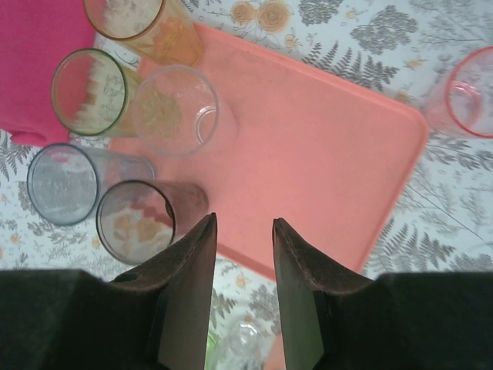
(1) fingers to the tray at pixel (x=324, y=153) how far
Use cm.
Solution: About 26.4 cm
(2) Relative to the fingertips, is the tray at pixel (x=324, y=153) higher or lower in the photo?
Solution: Higher
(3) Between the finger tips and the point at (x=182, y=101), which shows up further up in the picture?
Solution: The point at (x=182, y=101)
